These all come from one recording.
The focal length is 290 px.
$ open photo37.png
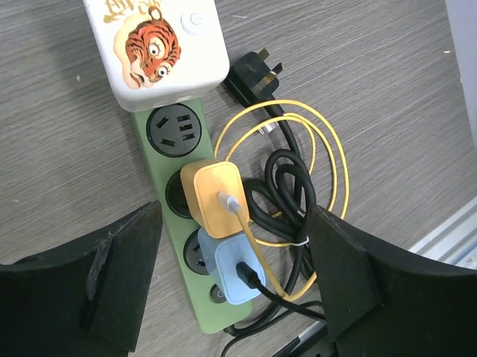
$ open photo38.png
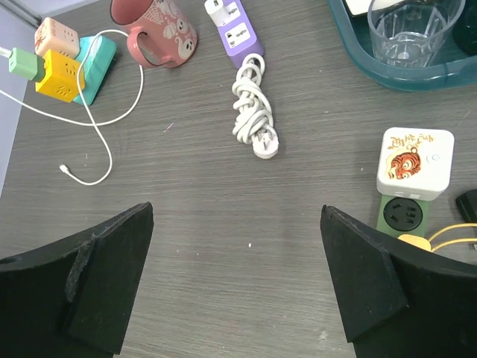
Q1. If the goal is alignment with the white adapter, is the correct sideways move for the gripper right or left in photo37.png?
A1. left

